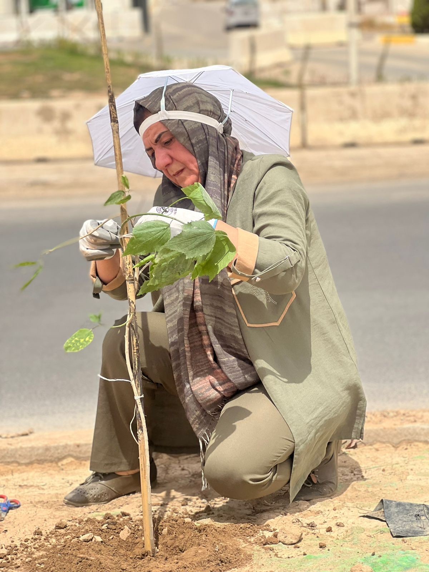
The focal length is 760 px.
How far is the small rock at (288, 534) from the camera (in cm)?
243.9
